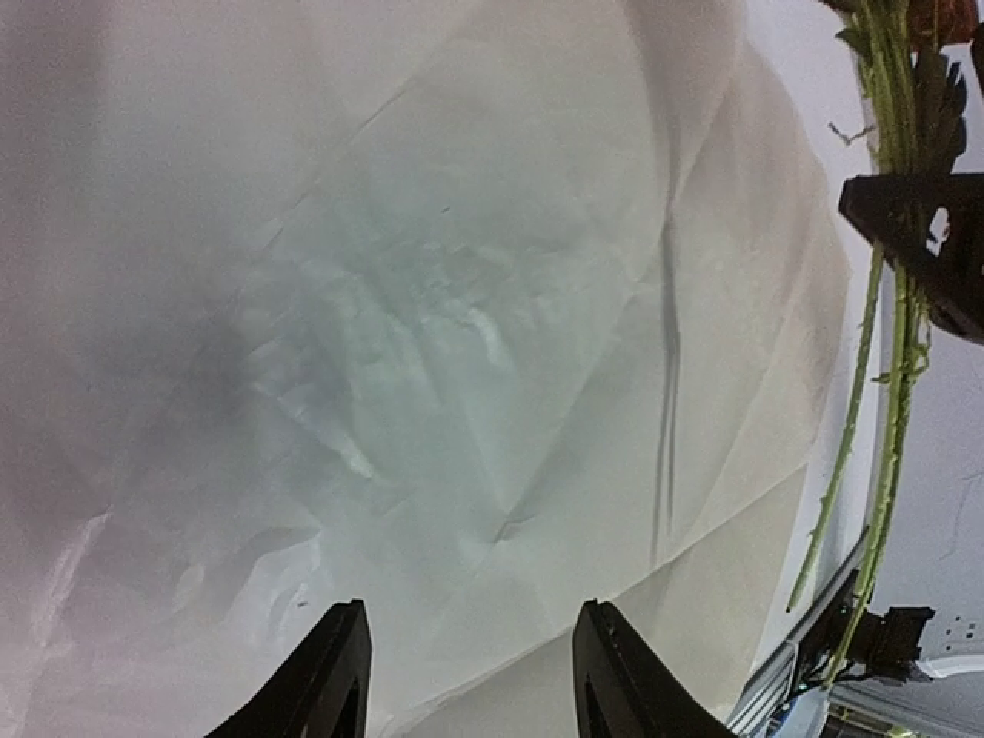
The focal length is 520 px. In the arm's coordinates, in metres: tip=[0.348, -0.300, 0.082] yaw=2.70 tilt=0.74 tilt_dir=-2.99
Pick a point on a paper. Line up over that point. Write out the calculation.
Paper: at (425, 308)
Spot straight below the gripper: (330, 512)
Gap right in the image ≈ 0.034 m
Gap up in the image ≈ 0.064 m
Image right, in the arm's axes = (cos(yaw), sin(yaw)) = (cos(2.70), sin(2.70)) = (-0.904, 0.427)
Image up, in the arm's axes = (-sin(yaw), cos(yaw)) = (-0.427, -0.904)
Move = gap right × image right + gap up × image up = 0.034 × (-0.904, 0.427) + 0.064 × (-0.427, -0.904) = (-0.058, -0.043) m
Target = tip + move = (0.348, -0.300) + (-0.058, -0.043) = (0.290, -0.343) m
Distance to move = √((-0.058)² + (-0.043)²) = 0.072 m
Lined up before the move (within 0.02 m)? 0.072 ≥ 0.02, so no
